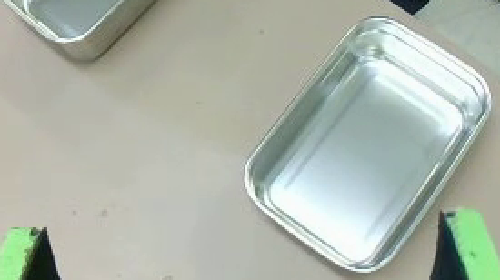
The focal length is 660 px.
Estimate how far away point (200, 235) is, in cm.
51.4
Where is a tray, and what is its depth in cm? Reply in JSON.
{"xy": [348, 171], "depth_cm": 52.2}
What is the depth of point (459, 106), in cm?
52.0
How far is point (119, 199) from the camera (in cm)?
53.2
